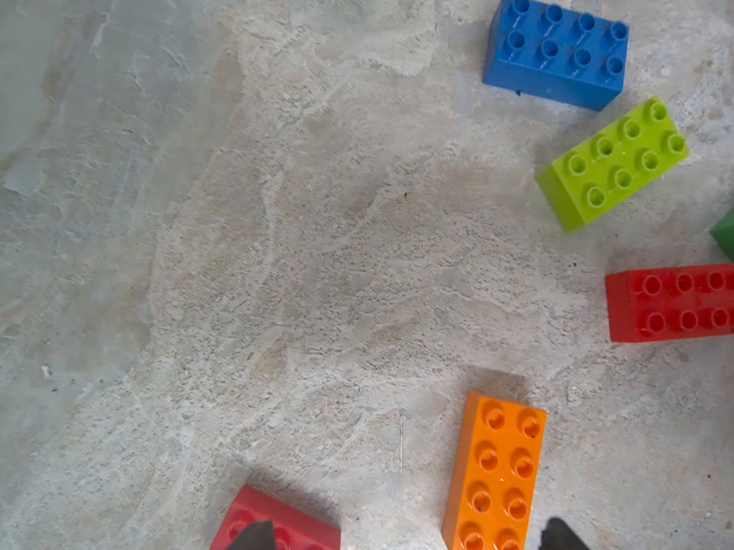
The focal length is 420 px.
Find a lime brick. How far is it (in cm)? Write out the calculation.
Pixel: (635, 148)
Opposite edges: (550, 205), (675, 125)
Size in the image = sqrt((675 - 550)^2 + (205 - 125)^2) = 148 px
Actual size ≈ 6.7 cm
Distance from the camera = focal length * actual size / size in the image = 420 * 6.7 / 148 = 19.0 cm
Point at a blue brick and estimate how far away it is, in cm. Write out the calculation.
Pixel: (556, 51)
Opposite edges: (488, 36), (624, 68)
Size in the image = sqrt((624 - 488)^2 + (68 - 36)^2) = 140 px
Actual size ≈ 6.5 cm
Distance from the camera = focal length * actual size / size in the image = 420 * 6.5 / 140 = 19.5 cm
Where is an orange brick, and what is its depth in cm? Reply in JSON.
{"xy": [484, 529], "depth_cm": 17.3}
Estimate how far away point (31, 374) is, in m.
0.176
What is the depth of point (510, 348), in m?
0.200
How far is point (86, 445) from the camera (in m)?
0.176
